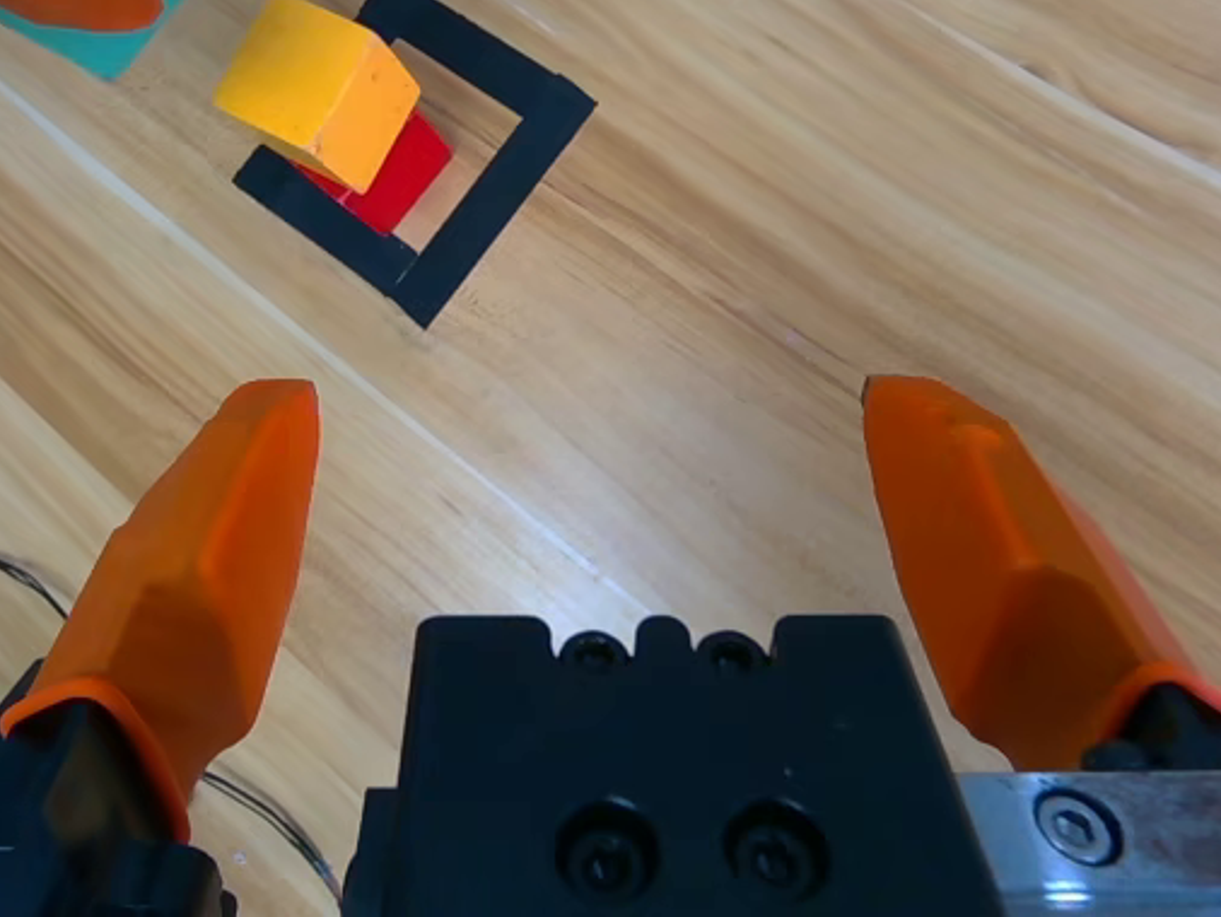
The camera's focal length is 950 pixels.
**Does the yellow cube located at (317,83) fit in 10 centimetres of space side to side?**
Yes.

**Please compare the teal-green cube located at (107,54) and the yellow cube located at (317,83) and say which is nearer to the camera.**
Comparing the teal-green cube located at (107,54) and the yellow cube located at (317,83), the smaller distance from the camera belongs to the teal-green cube.

